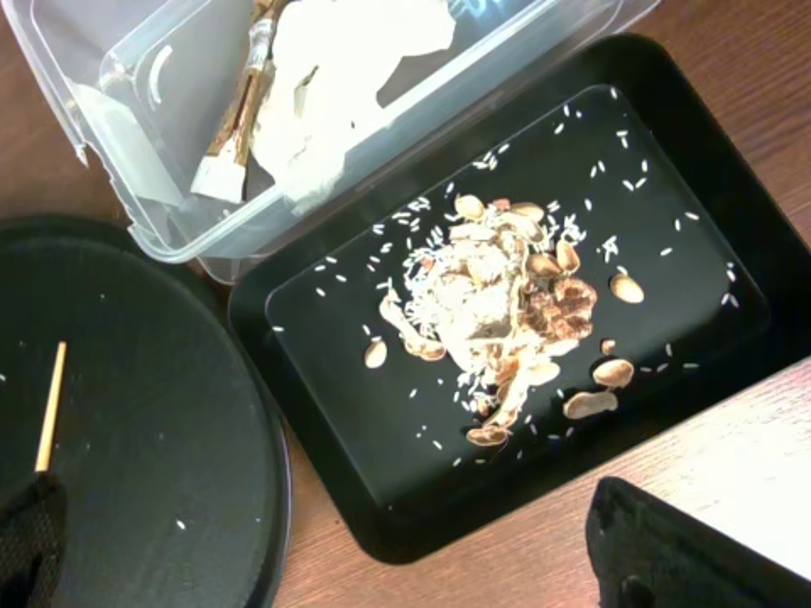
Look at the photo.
Operator: The shallow black rectangular tray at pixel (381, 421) left of the gripper? Answer yes or no.
Robot: No
Operator: Along the direction of approach, how far does the shallow black rectangular tray lie ahead of the tips? A rough figure will do.
Robot: 21 centimeters
